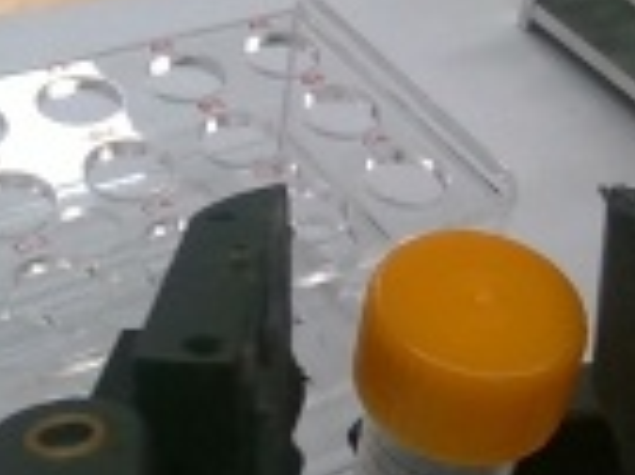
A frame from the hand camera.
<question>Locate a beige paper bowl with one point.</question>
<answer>No beige paper bowl in view</answer>
<question>If I'm looking through this camera, how far away is the spot at pixel (392, 392)? Measure in centimetres.</question>
<answer>9.6</answer>
